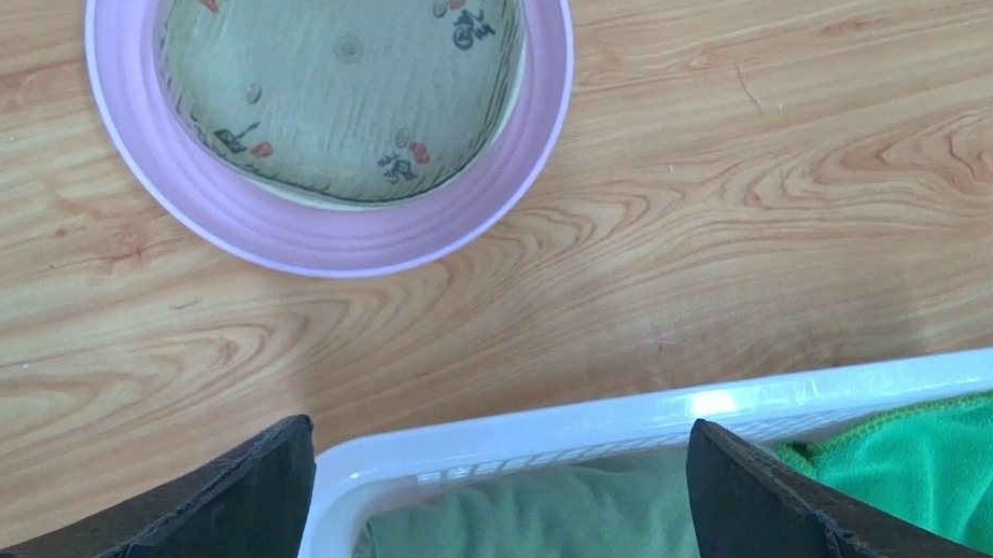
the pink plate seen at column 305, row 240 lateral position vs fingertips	8.4 centimeters left
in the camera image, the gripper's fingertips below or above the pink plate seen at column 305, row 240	below
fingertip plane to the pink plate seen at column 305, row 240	14.3 centimeters
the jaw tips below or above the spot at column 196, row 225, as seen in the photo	below
